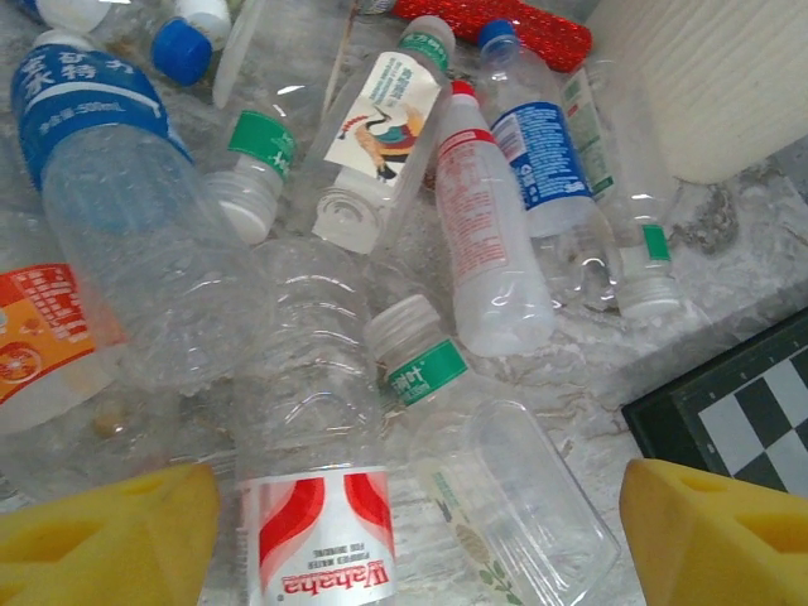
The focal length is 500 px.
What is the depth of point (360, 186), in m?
0.244
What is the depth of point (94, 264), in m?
0.168
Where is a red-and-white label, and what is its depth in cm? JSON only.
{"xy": [318, 529], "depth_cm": 18.2}
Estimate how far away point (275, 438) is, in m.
0.196
